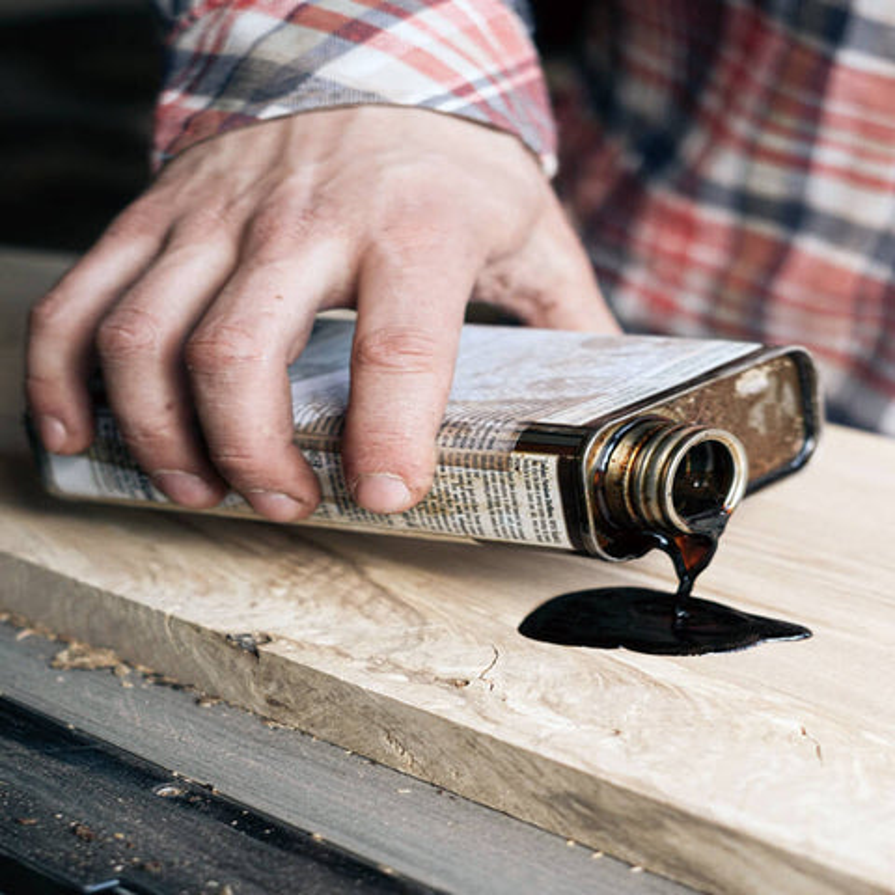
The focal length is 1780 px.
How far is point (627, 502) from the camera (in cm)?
38.1
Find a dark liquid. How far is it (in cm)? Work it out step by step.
Location: (657, 614)
Endpoints: (523, 621), (806, 629)
Span in pixels = √((806 − 523)² + (629 − 621)²) = 283 px
Actual span ≈ 6.3 cm
Depth = focal length × actual span / span in pixels = 1780 × 6.3 / 283 = 39.6 cm
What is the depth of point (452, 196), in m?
0.44
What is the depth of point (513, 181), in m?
0.48
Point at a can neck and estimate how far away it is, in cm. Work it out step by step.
Location: (670, 476)
Endpoints: (599, 478), (746, 476)
Span in pixels = √((746 − 599)² + (478 − 476)²) = 147 px
Actual span ≈ 3.2 cm
Depth = focal length × actual span / span in pixels = 1780 × 3.2 / 147 = 38.7 cm
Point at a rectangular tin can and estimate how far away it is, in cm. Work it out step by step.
Location: (515, 429)
Endpoints: (45, 480), (817, 401)
Span in pixels = √((817 − 45)² + (480 − 401)²) = 776 px
Actual span ≈ 17.8 cm
Depth = focal length × actual span / span in pixels = 1780 × 17.8 / 776 = 40.8 cm
